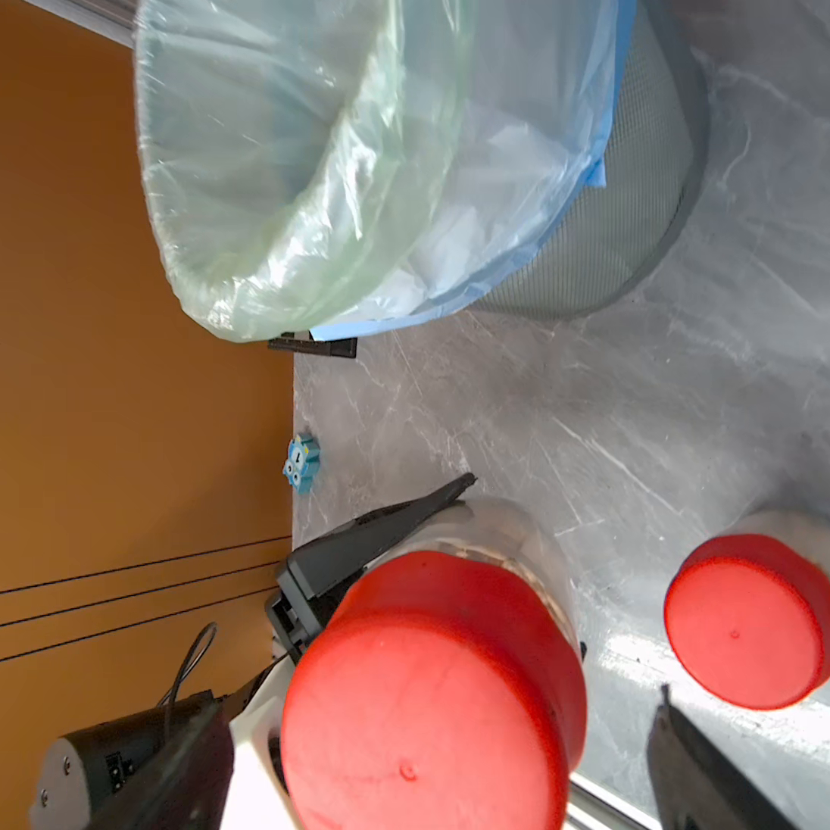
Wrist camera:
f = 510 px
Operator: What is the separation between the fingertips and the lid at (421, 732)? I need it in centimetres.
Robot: 0.8 cm
